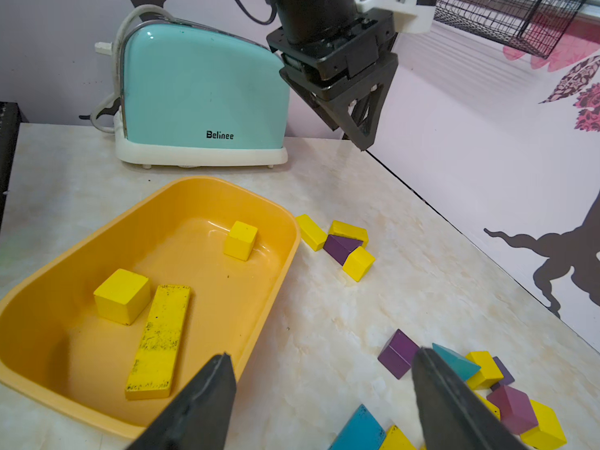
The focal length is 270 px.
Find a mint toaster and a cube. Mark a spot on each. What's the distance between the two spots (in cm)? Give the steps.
Mint toaster: pixel (201, 92), depth ~ 39.8 cm
Cube: pixel (241, 239), depth ~ 32.9 cm
Offset across the image ~ 20.8 cm
Depth offset = 39.8 - 32.9 = 6.9 cm
Total distance = sqrt(offset across the image**2 + depth offset**2) = sqrt(20.8**2 + 6.9**2) = 21.9 cm
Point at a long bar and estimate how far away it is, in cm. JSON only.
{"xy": [159, 340], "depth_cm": 23.1}
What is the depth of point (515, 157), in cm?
55.8
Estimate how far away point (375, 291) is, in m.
0.39
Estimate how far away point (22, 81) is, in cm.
42.0
